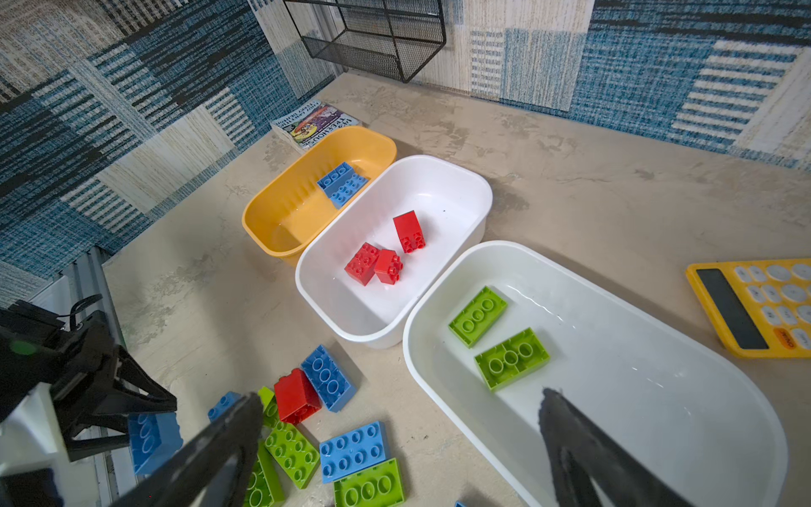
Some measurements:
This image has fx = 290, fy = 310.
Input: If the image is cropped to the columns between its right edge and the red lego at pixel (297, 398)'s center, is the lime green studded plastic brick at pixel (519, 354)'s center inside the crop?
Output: yes
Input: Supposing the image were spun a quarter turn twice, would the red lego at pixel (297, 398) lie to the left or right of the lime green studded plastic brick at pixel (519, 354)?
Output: right
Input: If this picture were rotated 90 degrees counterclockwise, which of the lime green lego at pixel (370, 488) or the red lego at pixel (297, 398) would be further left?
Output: the red lego
